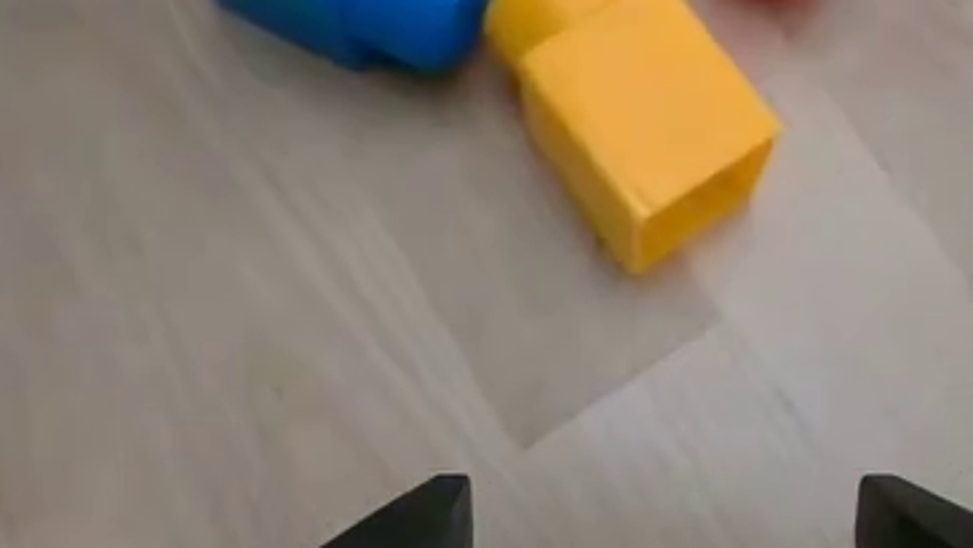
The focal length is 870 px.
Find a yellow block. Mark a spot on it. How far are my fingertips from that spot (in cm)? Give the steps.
Where the fingertips would meet: pixel (667, 506), depth ≈ 10.9 cm
Yellow block: pixel (650, 121), depth ≈ 14.9 cm
Ahead = object depth - fingertip depth = 14.9 - 10.9 = 4.0 cm
Right of the fingertips ≈ 0.1 cm
Down from the fingertips ≈ -5.9 cm
Total distance = sqrt(ahead^2 + right^2 + down^2) = sqrt(4.0^2 + 0.1^2 + (-5.9)^2) = 7.1 cm
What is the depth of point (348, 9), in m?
0.163
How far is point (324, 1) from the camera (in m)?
0.159
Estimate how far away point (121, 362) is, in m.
0.172
